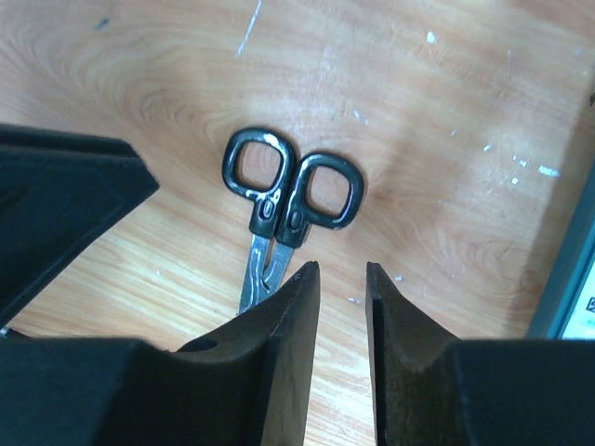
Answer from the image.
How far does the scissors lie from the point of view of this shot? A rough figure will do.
18 cm
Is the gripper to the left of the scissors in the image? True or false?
false
